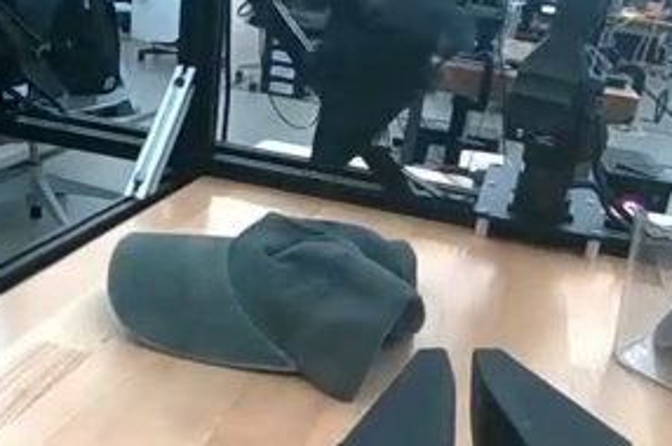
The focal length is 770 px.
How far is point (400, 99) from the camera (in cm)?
45.8
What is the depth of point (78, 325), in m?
0.50
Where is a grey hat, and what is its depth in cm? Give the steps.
Location: (290, 299)
Edges: (247, 366), (286, 219)
Size in pixels = sqrt((286 - 247)**2 + (366 - 219)**2) = 152 px
True size ~ 9.9 cm
Distance = focal length * true size / size in pixels = 770 * 9.9 / 152 = 50.2 cm
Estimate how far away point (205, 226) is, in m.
0.72
